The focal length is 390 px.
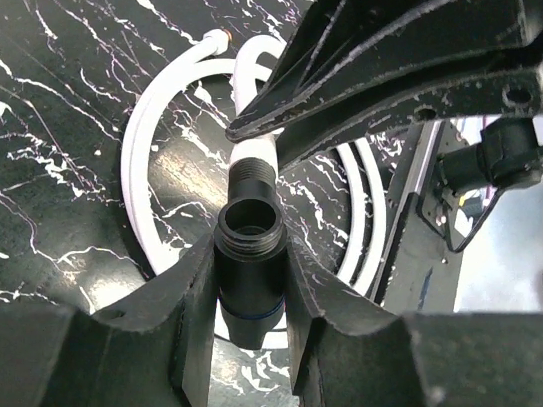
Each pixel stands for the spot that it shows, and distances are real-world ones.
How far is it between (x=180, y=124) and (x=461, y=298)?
438mm

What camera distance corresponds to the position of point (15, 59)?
0.946 feet

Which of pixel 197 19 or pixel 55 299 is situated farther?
pixel 197 19

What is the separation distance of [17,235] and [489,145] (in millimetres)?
523

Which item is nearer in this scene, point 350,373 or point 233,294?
point 350,373

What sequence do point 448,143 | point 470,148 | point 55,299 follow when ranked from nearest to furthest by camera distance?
1. point 55,299
2. point 470,148
3. point 448,143

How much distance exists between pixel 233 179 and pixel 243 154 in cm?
1.5

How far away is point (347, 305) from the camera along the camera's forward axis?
0.278ft

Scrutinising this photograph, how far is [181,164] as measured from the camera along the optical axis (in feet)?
1.146

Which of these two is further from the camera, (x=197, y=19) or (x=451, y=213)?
(x=451, y=213)

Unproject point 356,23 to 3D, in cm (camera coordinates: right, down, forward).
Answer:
(3.7, -8.0, 17.1)

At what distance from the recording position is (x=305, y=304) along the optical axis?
0.085 metres

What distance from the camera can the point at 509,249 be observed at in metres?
0.650

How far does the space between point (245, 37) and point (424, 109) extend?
1.078 ft

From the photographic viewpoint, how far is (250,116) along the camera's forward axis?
0.178 metres

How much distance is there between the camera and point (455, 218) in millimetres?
567

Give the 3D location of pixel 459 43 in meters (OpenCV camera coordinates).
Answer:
(0.062, -0.053, 0.128)

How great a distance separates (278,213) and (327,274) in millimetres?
26

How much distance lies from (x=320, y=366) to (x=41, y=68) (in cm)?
33.0

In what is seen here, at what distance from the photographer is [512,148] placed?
0.473 meters

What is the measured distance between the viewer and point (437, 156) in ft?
1.903

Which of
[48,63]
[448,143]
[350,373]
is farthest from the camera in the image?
[448,143]

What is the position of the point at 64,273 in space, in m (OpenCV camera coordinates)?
(-0.149, 0.050, 0.274)
